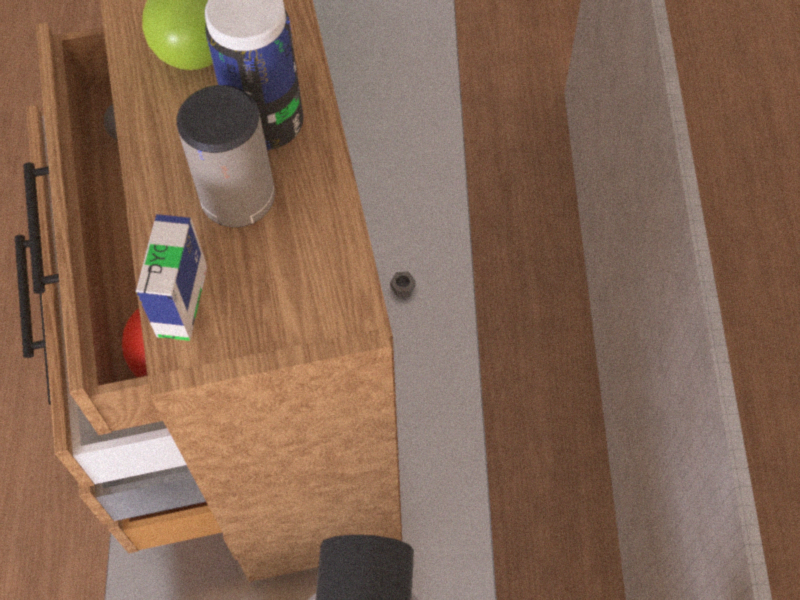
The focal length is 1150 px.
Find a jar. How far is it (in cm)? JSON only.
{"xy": [258, 61], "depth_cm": 93.3}
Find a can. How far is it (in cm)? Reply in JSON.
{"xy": [227, 154], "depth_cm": 91.0}
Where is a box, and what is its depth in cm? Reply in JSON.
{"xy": [172, 277], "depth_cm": 89.4}
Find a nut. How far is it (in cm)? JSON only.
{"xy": [404, 290], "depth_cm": 166.1}
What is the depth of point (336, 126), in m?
1.059
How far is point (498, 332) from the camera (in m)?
2.365
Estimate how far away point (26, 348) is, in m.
1.163
